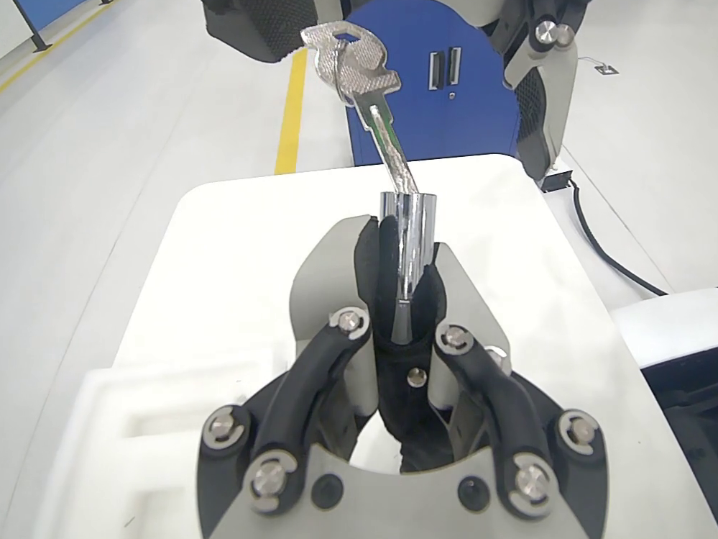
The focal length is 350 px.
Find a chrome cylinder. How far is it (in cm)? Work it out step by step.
Pixel: (414, 211)
Opposite edges: (403, 343), (408, 194)
Span in pixels = √((408 - 403)² + (343 - 194)²) = 149 px
Physical span ≈ 4.8 cm
Distance = focal length × physical span / span in pixels = 350 × 4.8 / 149 = 11.3 cm
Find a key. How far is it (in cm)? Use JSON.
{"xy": [351, 62], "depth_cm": 11.6}
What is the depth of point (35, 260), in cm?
127.7
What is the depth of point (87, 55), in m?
2.630
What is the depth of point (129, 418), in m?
0.324
